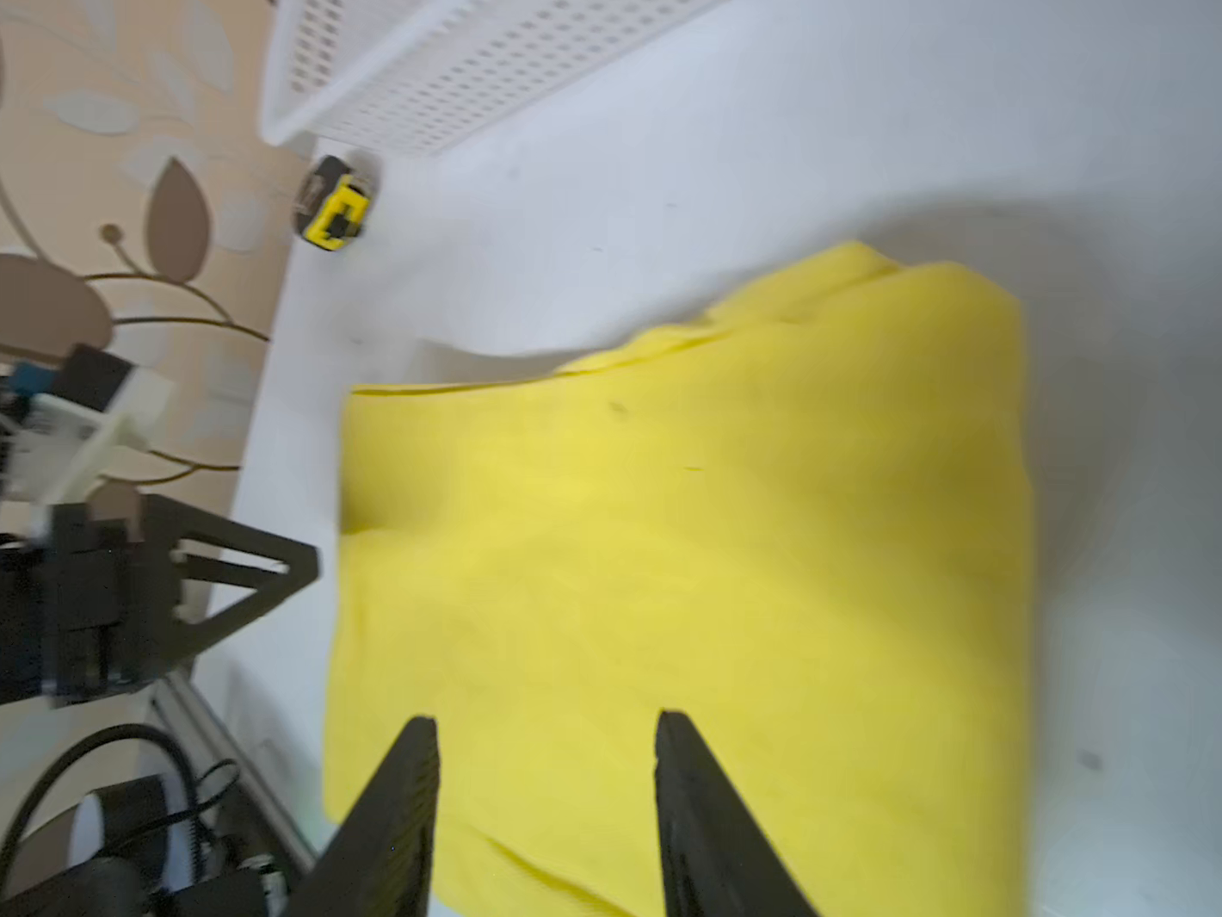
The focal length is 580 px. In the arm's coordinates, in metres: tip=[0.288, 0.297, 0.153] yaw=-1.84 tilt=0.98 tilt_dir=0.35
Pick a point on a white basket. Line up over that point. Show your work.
White basket: at (504, 32)
Where the gripper would land: (798, 678)
Offset right in the picture ≈ -0.096 m
Offset up in the picture ≈ 0.281 m
Picture right, in the arm's axes = (cos(yaw), sin(yaw)) = (cos(-1.84), sin(-1.84)) = (-0.266, -0.964)
Picture up, in the arm's axes = (-sin(yaw), cos(yaw)) = (0.964, -0.266)
Move = offset right × picture right + offset up × picture up = -0.096 × (-0.266, -0.964) + 0.281 × (0.964, -0.266) = (0.296, 0.018) m
Goal = tip + move = (0.288, 0.297) + (0.296, 0.018) = (0.584, 0.315) m
Distance to move = √(0.296² + 0.018²) = 0.297 m
Lined up to begin with (within 0.02 m)? 0.297 ≥ 0.02, so no
